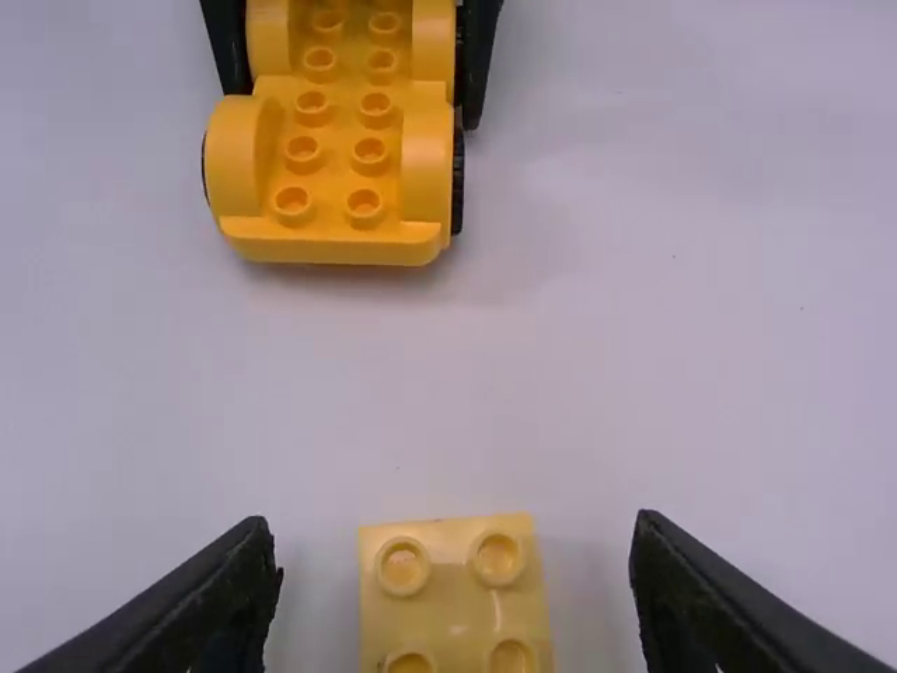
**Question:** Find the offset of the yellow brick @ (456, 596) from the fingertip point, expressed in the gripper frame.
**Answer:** 0.0 centimetres right, 0.7 centimetres down, 0.5 centimetres back

